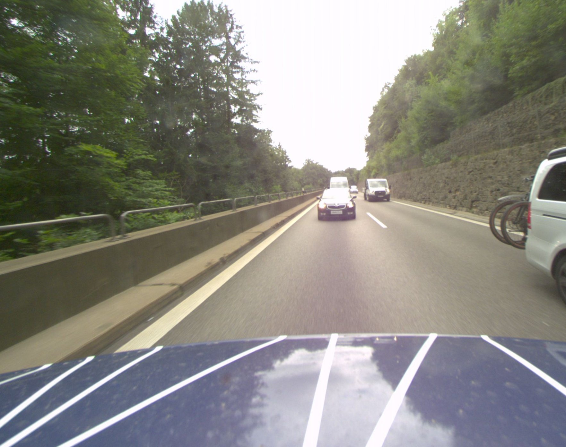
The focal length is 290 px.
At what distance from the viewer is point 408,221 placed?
11.8 metres

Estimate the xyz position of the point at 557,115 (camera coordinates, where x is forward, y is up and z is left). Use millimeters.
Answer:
(8622, 3828, -9894)

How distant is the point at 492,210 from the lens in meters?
4.30

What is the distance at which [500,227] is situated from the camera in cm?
410

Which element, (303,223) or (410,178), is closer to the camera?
(303,223)

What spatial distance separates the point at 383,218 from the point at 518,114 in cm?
803

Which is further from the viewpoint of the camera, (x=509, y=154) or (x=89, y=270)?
(x=509, y=154)

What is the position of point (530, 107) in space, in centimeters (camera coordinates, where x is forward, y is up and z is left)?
(1055, 494, -1072)

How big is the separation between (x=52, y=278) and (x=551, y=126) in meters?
14.0

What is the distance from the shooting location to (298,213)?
17.4 meters

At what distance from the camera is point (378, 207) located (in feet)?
63.2

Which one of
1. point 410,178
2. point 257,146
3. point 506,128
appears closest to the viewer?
point 506,128

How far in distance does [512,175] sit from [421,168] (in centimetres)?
2009

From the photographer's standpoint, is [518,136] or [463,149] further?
[463,149]

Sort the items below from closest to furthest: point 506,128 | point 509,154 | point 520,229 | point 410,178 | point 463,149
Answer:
point 520,229
point 509,154
point 506,128
point 463,149
point 410,178

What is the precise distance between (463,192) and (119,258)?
571 inches

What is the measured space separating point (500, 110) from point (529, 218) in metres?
13.5

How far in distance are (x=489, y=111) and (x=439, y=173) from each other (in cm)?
461

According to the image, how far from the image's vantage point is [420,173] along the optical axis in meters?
22.1

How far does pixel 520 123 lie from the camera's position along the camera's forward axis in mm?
10682

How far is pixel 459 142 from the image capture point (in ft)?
55.9

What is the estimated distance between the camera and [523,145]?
9.96 metres

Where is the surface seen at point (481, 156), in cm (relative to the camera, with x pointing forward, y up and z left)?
(1212, 307, -937)
